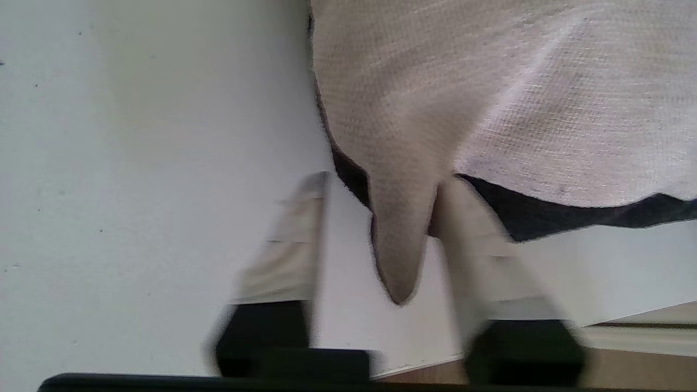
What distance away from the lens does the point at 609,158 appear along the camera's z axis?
137 mm

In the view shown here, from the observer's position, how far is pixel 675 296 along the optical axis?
0.50 meters
